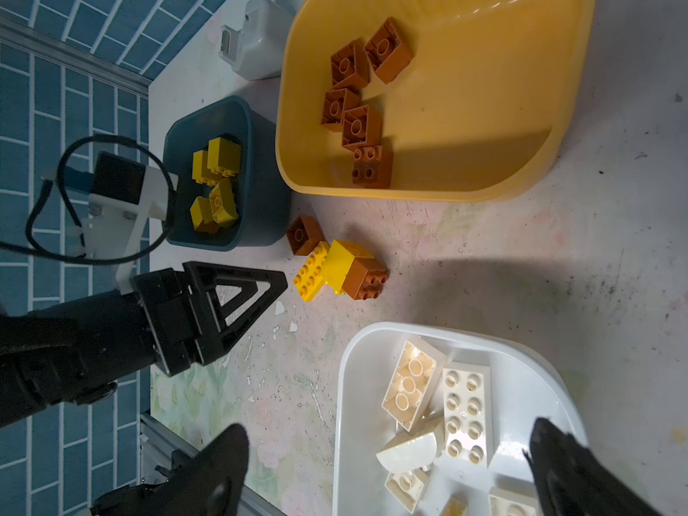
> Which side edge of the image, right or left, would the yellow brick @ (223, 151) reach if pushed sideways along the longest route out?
right
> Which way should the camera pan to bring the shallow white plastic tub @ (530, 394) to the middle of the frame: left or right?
right
